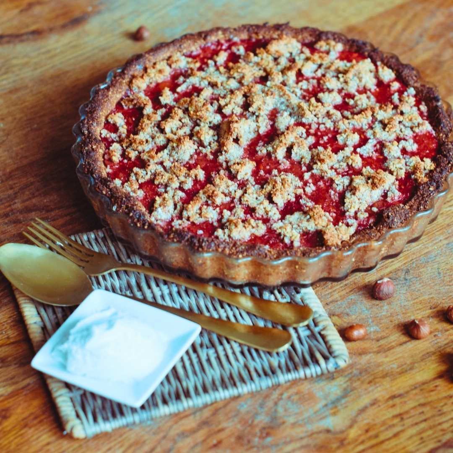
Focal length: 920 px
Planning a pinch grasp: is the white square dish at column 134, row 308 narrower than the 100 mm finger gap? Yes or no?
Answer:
yes
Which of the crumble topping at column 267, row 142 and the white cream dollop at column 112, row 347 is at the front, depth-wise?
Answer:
white cream dollop
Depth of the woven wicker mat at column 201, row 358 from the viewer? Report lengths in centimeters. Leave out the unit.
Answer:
60.6
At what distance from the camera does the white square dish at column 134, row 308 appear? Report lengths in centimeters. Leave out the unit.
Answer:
60.7
